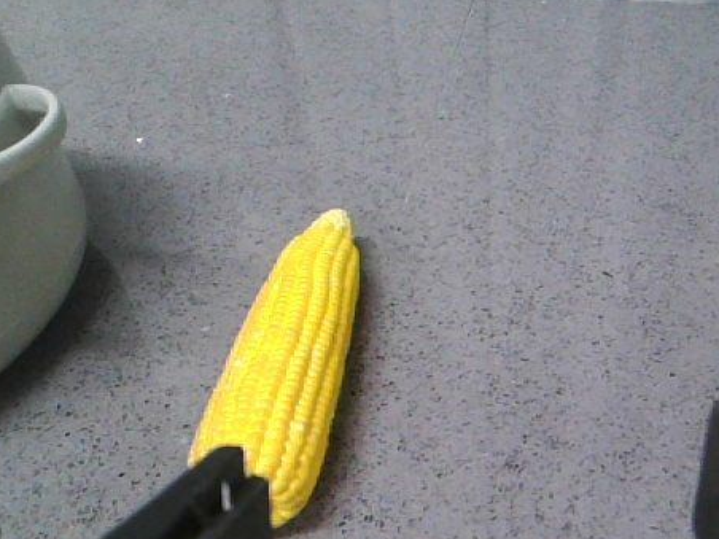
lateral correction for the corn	left
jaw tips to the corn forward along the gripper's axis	0.170 m
